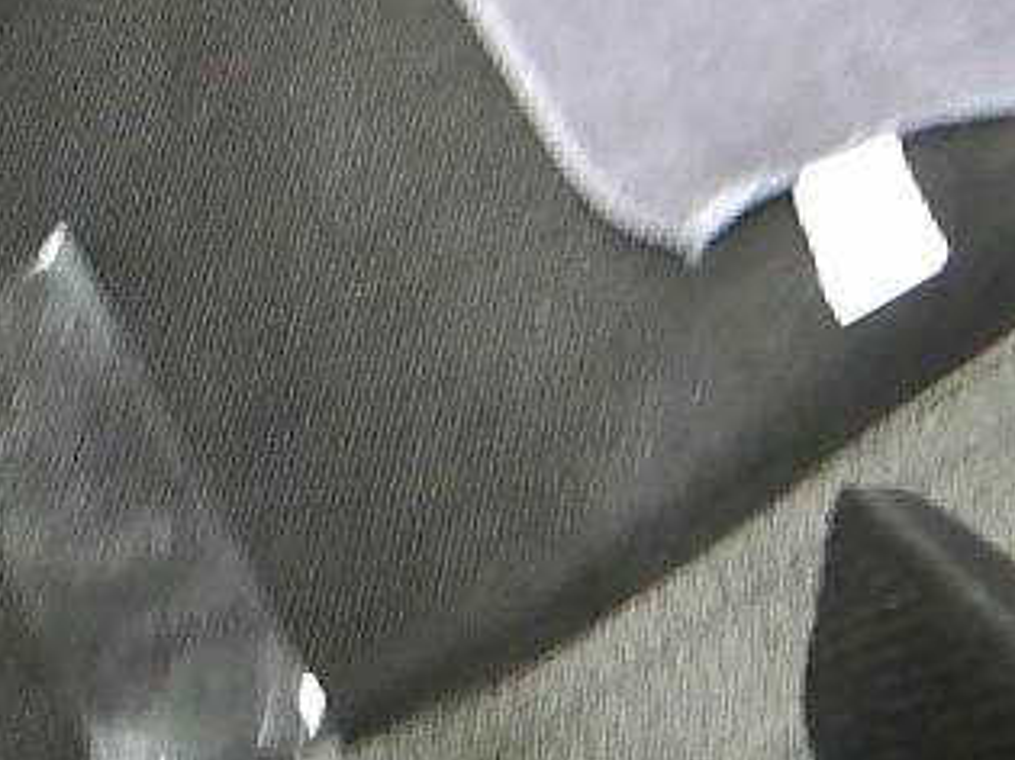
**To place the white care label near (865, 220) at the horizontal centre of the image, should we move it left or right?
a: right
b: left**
b

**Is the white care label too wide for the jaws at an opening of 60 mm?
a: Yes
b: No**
b

